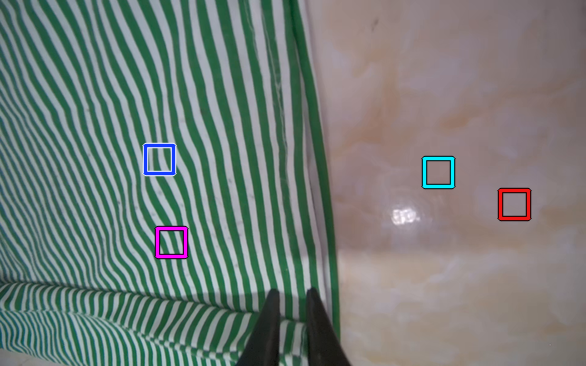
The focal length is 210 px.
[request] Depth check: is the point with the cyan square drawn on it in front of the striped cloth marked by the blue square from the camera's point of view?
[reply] yep
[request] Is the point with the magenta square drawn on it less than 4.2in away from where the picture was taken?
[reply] nope
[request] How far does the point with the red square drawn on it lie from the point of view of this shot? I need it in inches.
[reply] 3.5
